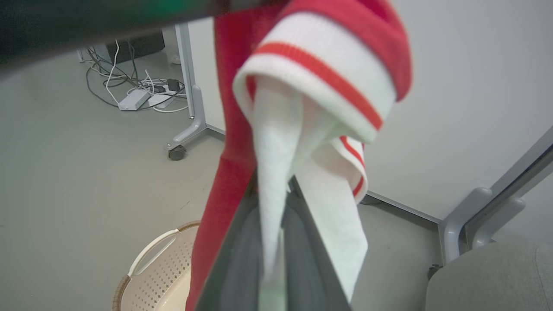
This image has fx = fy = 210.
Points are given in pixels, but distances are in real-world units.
How long would a straight line from pixel 173,68 to pixel 469,195 be? No need to be exact.
Straight line: 180 cm.

How long would a straight line from pixel 90,63 to pixel 149,249 be? No need to be exact.
Straight line: 179 cm.

How long would a straight line from pixel 144,68 to pixel 190,201 be? No need to be exact.
Straight line: 135 cm.

Range to pixel 190,201? No need to be exact.
69 cm.

depth from camera for pixel 149,249
No need to be exact.
The camera is 40 cm from pixel 149,249.

